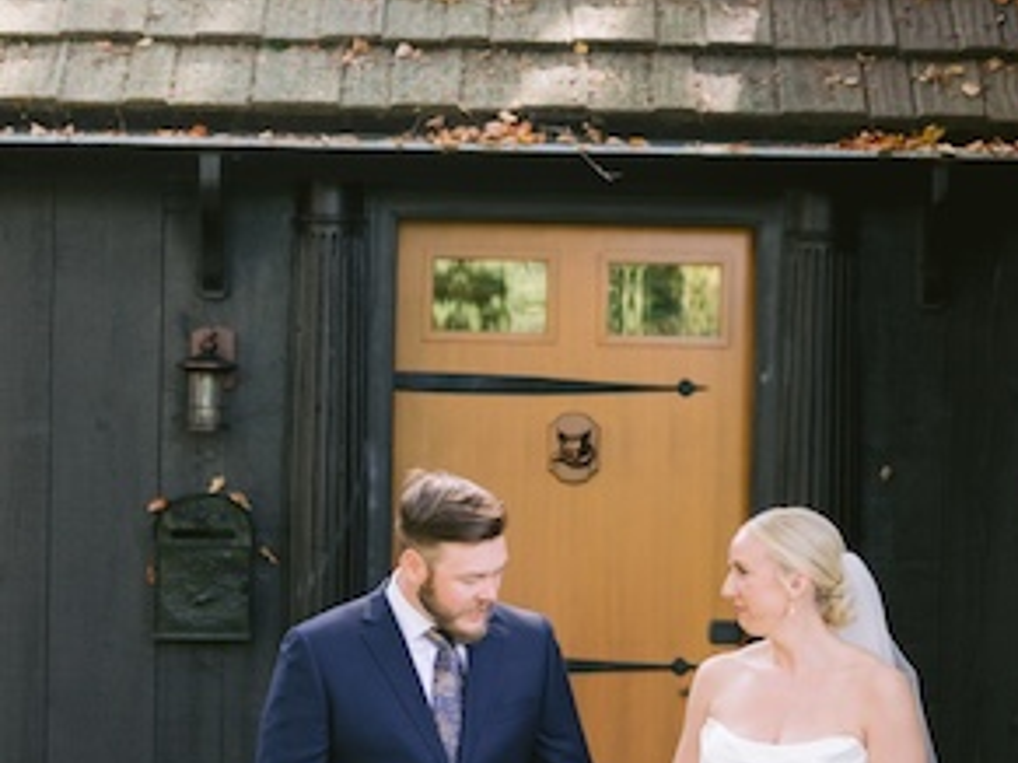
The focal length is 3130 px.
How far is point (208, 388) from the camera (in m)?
9.148
